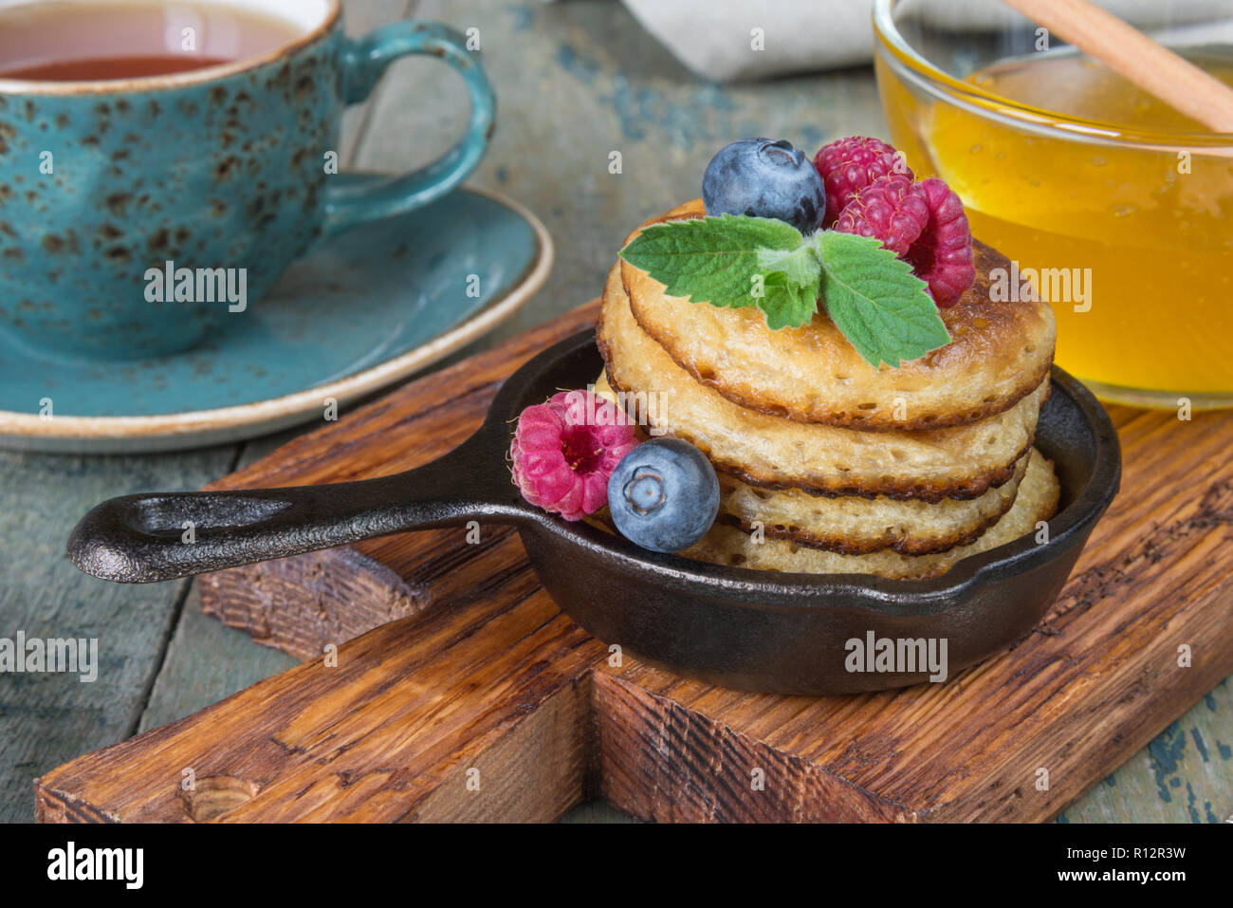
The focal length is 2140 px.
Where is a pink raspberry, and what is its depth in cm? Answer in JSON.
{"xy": [917, 231], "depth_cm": 33.6}
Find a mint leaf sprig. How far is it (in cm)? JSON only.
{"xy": [796, 279], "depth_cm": 33.0}
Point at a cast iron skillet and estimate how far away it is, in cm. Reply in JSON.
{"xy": [630, 575], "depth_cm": 33.4}
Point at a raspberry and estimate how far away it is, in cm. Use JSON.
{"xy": [570, 452], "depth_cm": 34.5}
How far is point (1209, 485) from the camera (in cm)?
41.3
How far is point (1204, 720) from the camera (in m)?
0.39
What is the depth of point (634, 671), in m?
0.36
